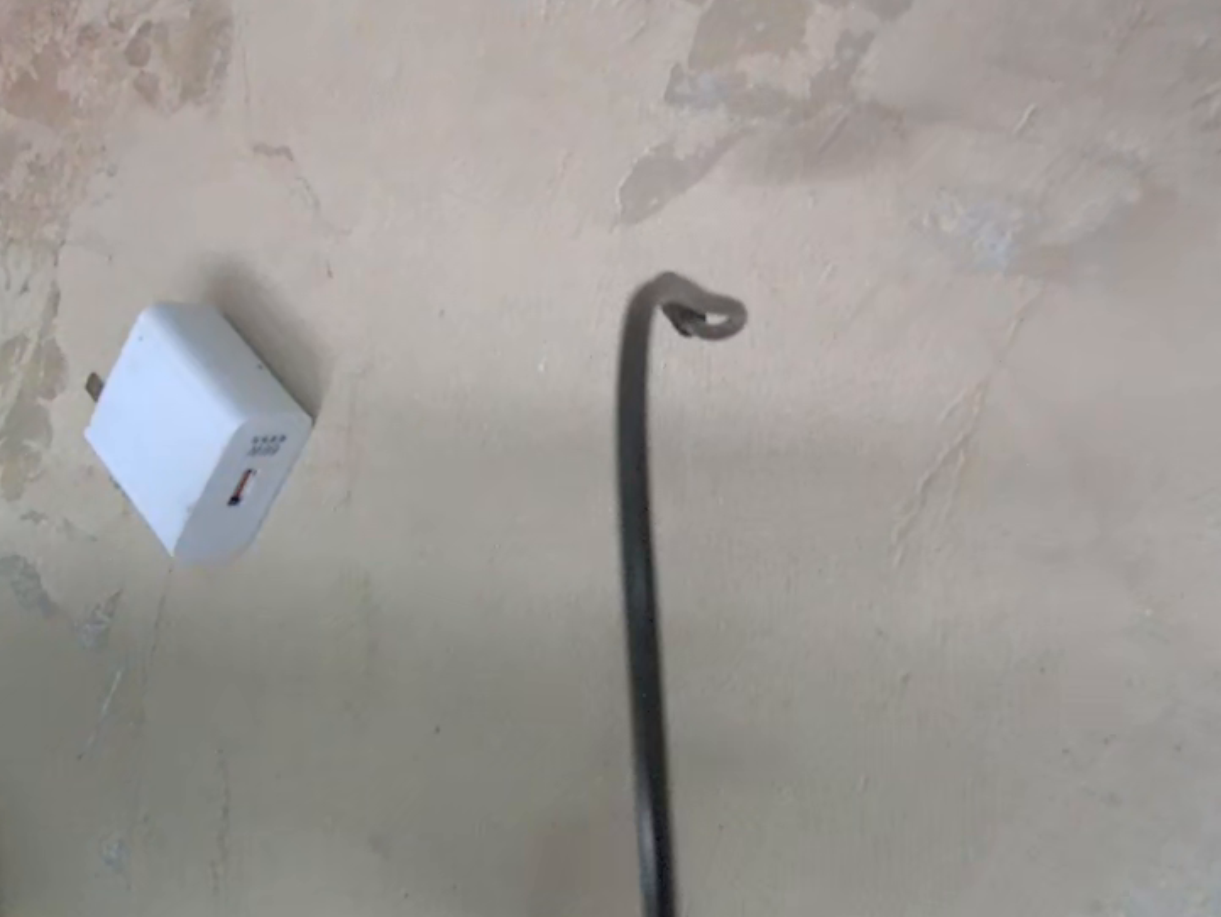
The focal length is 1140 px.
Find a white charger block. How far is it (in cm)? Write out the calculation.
Pixel: (200, 425)
Edges: (124, 491), (266, 367)
Size in pixels = √((266 − 124)² + (491 − 367)²) = 189 px
Physical size ≈ 5.5 cm
Depth = focal length × physical size ÷ size in pixels = 1140 × 5.5 ÷ 189 = 33.2 cm
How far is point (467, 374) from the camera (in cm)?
31.0
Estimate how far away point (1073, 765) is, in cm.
23.7
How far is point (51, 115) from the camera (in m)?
0.395
